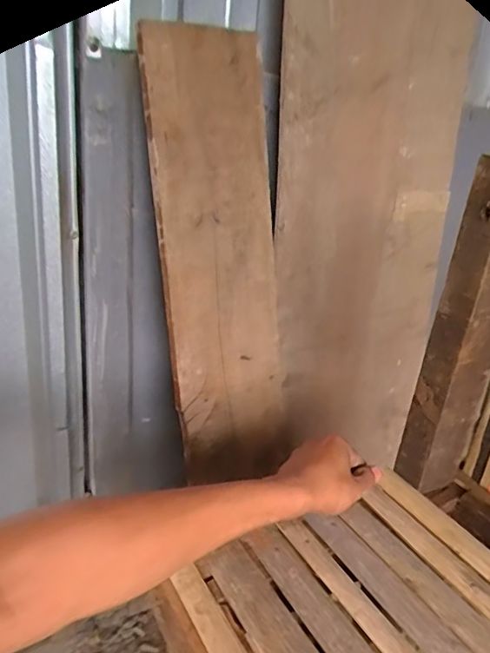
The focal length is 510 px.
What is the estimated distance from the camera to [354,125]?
807 mm

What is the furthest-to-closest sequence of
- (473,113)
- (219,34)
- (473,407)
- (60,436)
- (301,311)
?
(473,113) → (301,311) → (60,436) → (219,34) → (473,407)

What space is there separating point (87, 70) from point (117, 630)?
93.3 cm

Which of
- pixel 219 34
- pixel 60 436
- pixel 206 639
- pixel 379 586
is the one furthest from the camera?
pixel 60 436

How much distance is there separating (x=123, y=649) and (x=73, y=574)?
28.50 inches

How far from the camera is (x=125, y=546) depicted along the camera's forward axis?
1.126ft

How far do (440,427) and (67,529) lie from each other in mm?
367

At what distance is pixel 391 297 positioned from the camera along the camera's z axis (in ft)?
3.12

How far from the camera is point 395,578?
1.429ft

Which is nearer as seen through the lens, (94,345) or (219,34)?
(219,34)

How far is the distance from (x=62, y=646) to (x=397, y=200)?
972 mm

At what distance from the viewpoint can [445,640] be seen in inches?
15.06

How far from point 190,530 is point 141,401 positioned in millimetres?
456

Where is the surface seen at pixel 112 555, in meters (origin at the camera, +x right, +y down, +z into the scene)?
(-0.087, 0.150, 0.337)

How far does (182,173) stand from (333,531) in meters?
0.46

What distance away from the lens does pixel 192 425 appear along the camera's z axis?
71.6 centimetres

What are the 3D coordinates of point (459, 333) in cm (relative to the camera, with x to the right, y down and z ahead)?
(20.0, 0.6, 47.9)

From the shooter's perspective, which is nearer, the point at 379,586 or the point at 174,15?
the point at 379,586

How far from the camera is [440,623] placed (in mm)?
396

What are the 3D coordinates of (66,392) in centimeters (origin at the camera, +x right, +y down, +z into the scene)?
(-26.3, 9.8, 75.8)

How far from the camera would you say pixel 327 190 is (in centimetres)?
81.2

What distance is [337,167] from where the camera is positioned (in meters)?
0.81

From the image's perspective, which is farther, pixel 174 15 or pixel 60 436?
pixel 60 436
